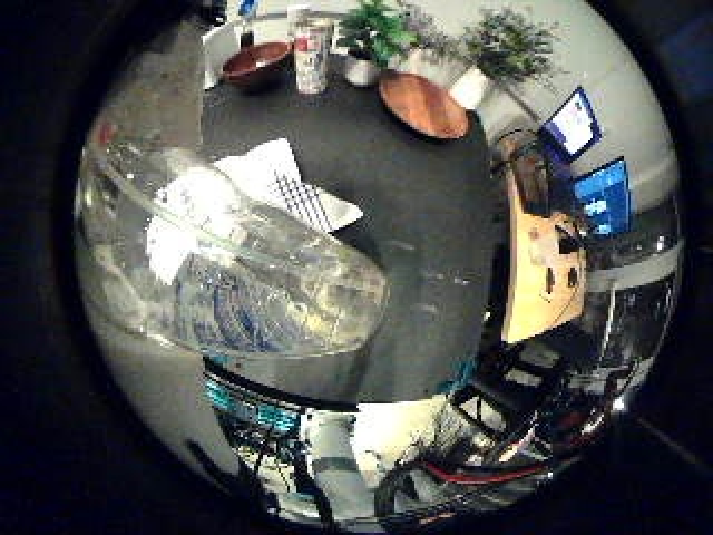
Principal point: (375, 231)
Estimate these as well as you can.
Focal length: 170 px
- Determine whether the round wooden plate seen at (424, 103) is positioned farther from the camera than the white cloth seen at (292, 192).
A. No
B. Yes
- B. Yes
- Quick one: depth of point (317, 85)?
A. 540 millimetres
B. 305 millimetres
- B. 305 millimetres
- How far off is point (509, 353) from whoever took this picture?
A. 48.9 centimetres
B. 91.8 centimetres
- B. 91.8 centimetres
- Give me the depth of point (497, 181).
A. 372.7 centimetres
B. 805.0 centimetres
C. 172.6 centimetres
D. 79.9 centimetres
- D. 79.9 centimetres
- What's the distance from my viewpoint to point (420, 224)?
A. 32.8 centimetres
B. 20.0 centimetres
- A. 32.8 centimetres
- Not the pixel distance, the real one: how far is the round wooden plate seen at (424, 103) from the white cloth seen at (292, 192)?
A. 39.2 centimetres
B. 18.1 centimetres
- A. 39.2 centimetres
